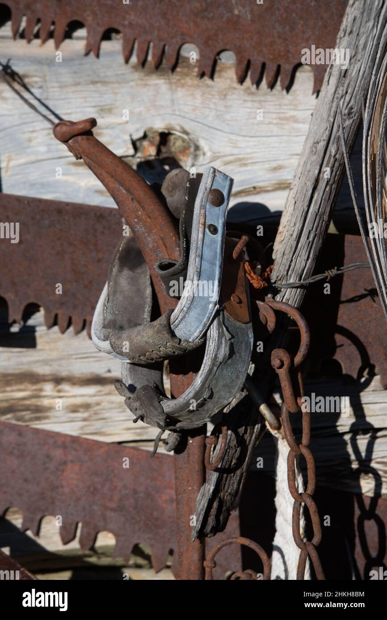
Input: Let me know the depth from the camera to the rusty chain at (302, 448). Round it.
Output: ~137 cm
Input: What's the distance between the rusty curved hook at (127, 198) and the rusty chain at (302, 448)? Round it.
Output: ~41 cm
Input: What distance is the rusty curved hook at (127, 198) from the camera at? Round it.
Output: ~137 cm
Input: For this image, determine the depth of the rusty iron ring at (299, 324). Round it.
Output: ~136 cm
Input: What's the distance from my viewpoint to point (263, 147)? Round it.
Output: ~169 cm
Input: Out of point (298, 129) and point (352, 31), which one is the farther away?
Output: point (298, 129)
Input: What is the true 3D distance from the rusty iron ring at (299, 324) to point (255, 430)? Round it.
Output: ~21 cm
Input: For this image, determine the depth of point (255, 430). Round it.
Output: ~149 cm
